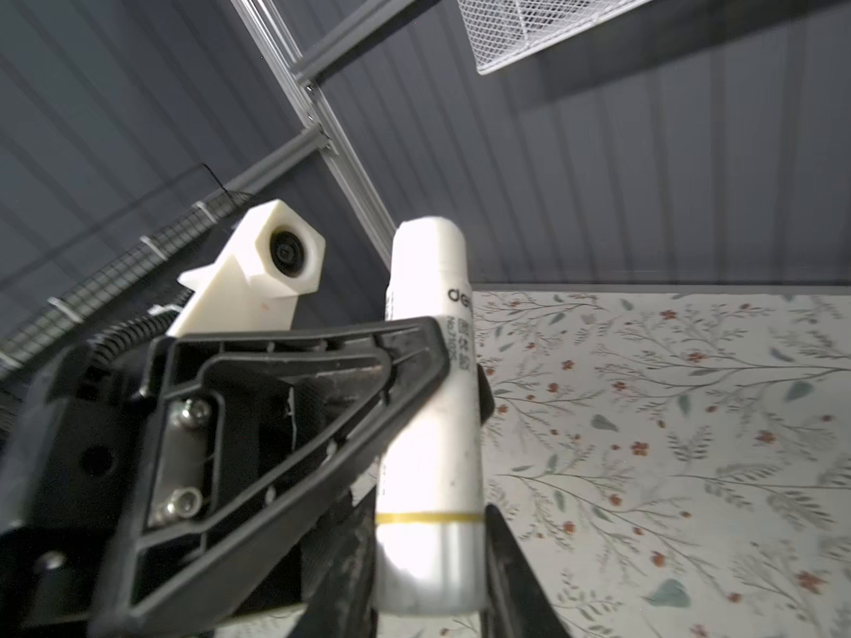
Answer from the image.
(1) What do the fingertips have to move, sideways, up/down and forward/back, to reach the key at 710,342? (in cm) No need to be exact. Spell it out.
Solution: not found
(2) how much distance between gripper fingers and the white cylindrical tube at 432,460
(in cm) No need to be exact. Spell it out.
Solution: three centimetres
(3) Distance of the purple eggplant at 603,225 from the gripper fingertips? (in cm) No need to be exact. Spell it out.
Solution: can't see any purple eggplant
